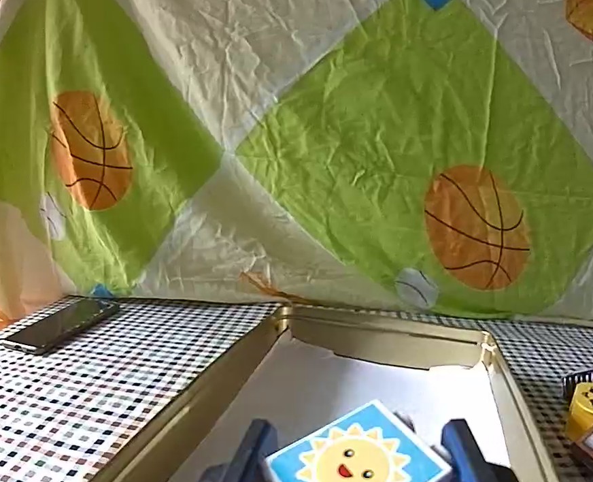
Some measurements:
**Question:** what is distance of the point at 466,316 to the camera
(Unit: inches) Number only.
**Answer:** 20.8

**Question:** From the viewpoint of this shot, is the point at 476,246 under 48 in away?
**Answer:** Yes.

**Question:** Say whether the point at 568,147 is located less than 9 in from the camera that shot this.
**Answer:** No.

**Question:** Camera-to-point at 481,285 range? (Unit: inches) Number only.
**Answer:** 19.8

